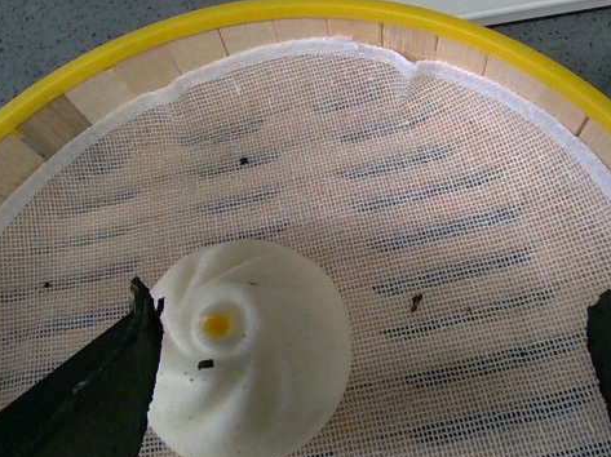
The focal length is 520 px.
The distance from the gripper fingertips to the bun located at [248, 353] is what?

approximately 2.9 centimeters

